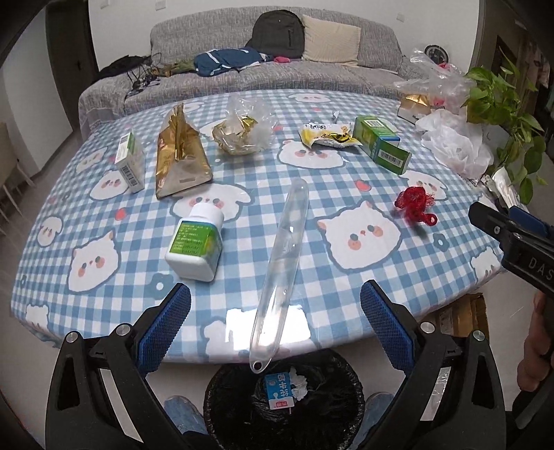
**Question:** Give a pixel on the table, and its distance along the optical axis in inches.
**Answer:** <114, 239>, 8.6 in

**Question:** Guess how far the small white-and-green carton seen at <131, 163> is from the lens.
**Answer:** 9.3 in

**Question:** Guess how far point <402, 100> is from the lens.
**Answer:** 16.8 in

